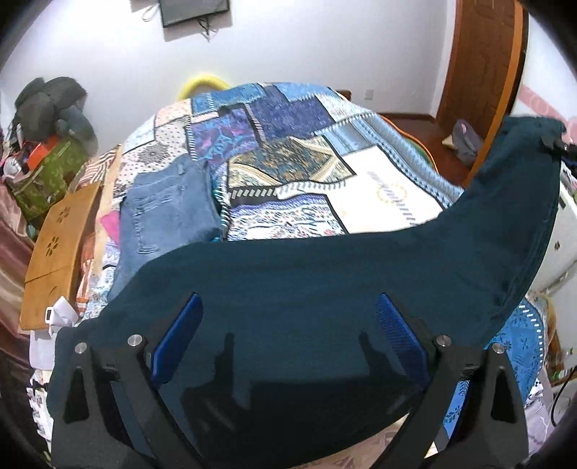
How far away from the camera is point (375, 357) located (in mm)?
147

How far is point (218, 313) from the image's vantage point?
18.0cm

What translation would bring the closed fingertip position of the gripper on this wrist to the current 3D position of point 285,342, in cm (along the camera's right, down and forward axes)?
(-0.3, 5.3, 3.1)

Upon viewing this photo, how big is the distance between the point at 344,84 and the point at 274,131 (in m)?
1.300

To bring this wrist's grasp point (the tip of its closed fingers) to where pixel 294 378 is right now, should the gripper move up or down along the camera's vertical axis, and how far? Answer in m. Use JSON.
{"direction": "down", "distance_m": 0.074}

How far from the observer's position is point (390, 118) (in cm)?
172.2

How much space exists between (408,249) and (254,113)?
1.836 ft

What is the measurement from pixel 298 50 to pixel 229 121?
1043 mm

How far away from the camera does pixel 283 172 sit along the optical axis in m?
0.386

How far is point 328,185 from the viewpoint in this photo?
389 millimetres

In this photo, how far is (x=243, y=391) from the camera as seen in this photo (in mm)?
133

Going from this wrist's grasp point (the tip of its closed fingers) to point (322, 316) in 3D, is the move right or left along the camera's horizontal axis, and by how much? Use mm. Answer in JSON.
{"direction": "right", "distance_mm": 29}

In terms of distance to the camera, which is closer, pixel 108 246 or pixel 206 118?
pixel 108 246

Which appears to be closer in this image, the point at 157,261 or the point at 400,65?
the point at 157,261

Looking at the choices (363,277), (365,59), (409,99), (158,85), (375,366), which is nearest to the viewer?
(375,366)

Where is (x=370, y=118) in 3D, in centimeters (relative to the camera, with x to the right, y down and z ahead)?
(21.1, -30.0, 49.9)

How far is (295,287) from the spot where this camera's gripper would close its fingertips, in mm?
69

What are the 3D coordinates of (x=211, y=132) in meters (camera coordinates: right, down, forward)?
(-0.221, -0.282, 0.556)

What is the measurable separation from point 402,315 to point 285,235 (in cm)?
22.1

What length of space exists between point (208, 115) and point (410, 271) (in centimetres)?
65.4

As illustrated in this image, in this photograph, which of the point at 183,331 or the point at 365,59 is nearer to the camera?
the point at 183,331

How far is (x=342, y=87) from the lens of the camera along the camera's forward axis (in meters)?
1.398

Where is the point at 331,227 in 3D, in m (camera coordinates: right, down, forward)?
(0.060, -0.008, 0.315)

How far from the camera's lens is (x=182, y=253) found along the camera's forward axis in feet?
0.761

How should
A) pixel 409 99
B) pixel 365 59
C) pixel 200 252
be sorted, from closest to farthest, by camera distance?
pixel 200 252
pixel 365 59
pixel 409 99

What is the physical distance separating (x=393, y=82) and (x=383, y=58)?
0.262m

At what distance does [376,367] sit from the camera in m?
0.141
